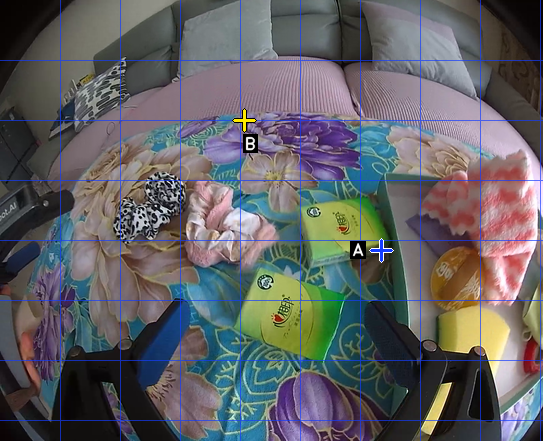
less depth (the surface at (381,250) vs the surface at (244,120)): The surface at (381,250)
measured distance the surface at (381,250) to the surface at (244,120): 10.5 inches
